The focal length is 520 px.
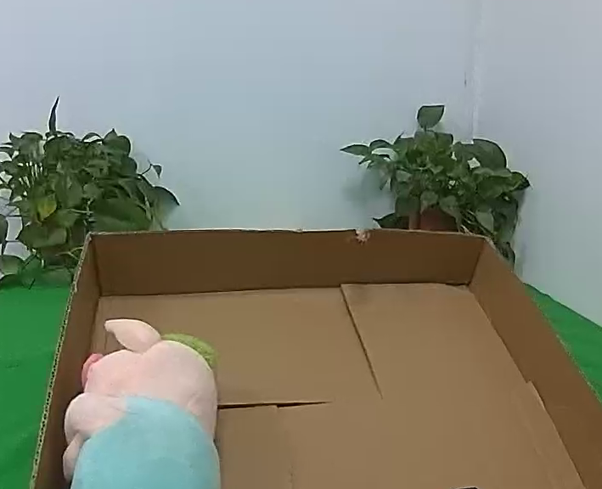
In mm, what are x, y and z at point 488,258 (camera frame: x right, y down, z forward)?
(219, 10, 578)

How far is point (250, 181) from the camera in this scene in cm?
137.2

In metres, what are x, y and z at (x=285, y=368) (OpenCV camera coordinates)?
(-0.013, 0.113, 0.465)

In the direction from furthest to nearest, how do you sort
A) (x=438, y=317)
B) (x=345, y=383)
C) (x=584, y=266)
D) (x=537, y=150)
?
(x=537, y=150) → (x=584, y=266) → (x=438, y=317) → (x=345, y=383)

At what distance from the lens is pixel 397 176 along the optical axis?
1202mm

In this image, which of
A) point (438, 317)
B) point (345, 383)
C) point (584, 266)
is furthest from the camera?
point (584, 266)

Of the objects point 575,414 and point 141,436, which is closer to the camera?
point 141,436

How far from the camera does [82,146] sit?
1.13 m

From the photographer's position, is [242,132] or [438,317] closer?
[438,317]

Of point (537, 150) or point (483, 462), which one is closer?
point (483, 462)

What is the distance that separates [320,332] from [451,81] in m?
1.14

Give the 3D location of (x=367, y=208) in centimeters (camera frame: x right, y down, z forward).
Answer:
(18.6, -10.3, 145.3)

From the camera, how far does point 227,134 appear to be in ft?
4.37

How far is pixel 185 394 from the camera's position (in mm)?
327

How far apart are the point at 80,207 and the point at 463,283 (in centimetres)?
78.8

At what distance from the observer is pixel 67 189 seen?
1019 mm

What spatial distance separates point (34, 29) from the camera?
1.17 metres

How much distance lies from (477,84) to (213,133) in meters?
0.77

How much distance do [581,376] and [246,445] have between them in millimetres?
304

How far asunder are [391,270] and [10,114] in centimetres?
113.1

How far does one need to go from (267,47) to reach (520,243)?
801 mm

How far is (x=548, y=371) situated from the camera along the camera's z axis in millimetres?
456

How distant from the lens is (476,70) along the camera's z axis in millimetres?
1409
